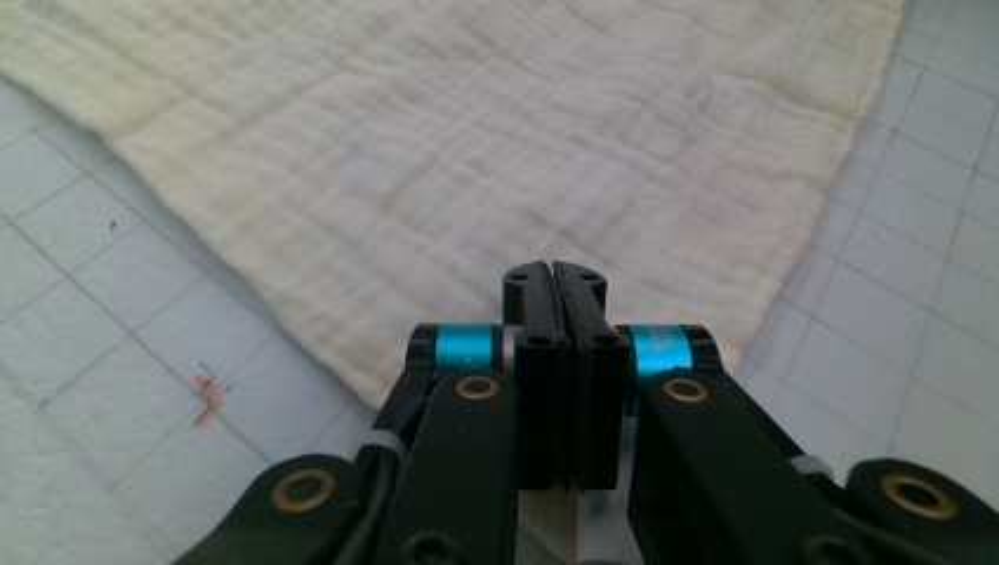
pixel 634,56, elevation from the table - 0 cm
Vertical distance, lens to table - 11 cm
